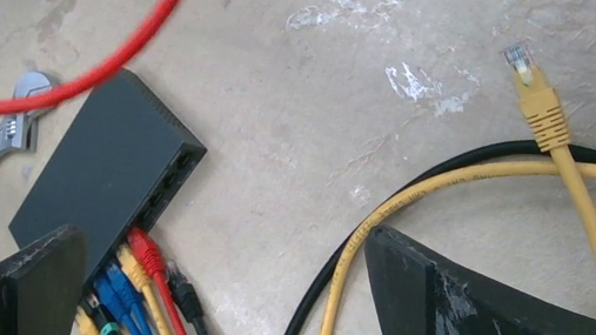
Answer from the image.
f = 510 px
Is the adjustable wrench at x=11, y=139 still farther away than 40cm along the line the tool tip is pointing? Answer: no
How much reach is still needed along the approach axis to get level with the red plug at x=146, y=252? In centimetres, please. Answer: Approximately 10.8cm.
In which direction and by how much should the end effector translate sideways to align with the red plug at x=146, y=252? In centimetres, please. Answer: It comes to 5.1cm to the left.
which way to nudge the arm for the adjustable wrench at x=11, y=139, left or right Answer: I'm going with left.
